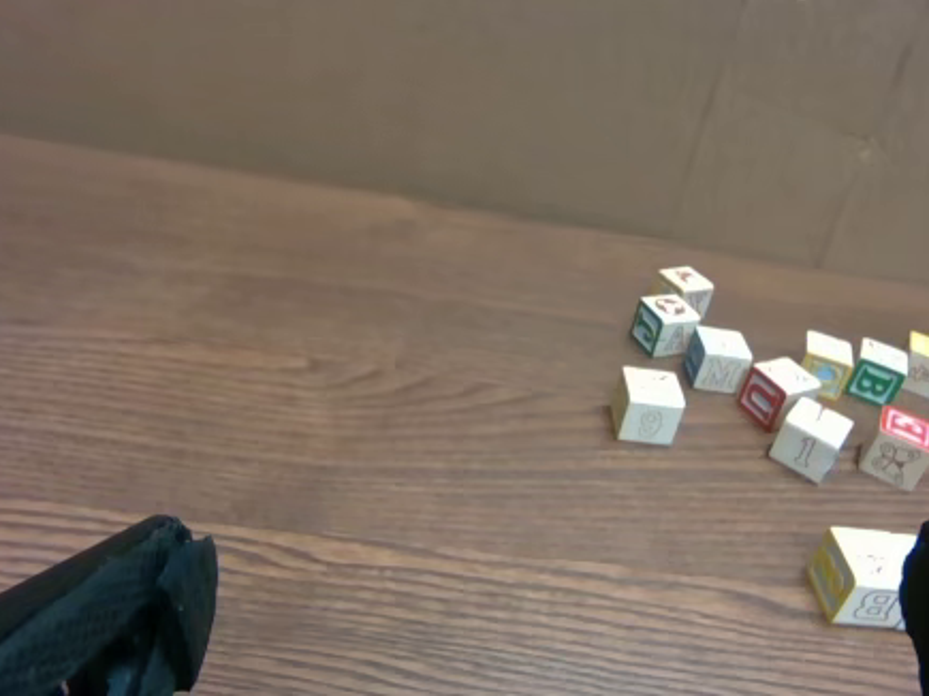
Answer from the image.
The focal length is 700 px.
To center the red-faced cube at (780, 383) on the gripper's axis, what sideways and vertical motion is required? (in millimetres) 141 millimetres right; 139 millimetres down
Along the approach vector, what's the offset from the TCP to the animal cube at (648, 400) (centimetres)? 23.4 centimetres
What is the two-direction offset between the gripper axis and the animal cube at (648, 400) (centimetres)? 5.9 centimetres right; 12.8 centimetres down
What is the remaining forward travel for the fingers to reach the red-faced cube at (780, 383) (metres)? 0.269 metres
